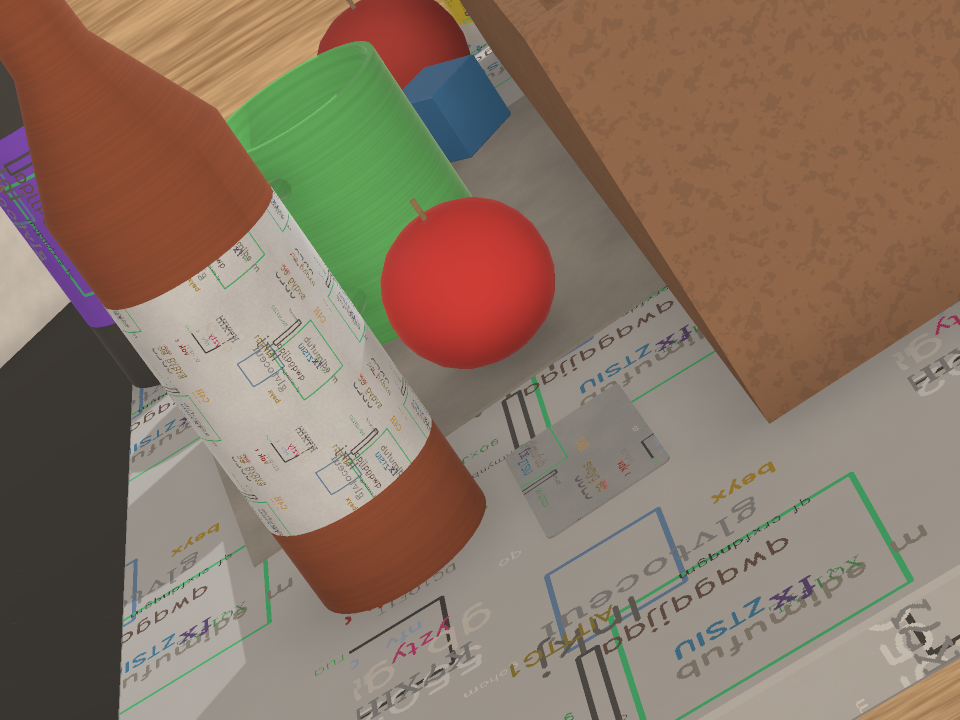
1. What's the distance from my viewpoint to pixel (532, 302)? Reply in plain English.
Maybe 44.8 inches.
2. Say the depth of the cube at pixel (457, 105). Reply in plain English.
About 55.2 inches.
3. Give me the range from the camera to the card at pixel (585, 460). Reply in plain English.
Its depth is about 41.0 inches.
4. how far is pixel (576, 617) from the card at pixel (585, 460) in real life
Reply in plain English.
Best guess: 4.3 inches.
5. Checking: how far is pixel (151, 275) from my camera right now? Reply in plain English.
Approximately 38.6 inches.
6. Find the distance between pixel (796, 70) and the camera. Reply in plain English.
The depth is 37.1 inches.
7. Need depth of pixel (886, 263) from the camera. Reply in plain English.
Maybe 38.2 inches.
